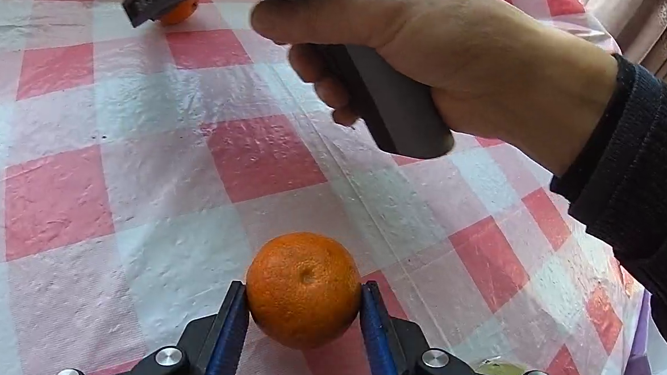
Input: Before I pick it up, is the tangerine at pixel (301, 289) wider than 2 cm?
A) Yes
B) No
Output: A) Yes
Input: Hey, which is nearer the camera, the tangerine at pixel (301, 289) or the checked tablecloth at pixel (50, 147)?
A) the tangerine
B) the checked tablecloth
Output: A) the tangerine
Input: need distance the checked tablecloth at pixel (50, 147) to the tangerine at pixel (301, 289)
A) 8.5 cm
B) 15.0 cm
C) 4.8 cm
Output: B) 15.0 cm
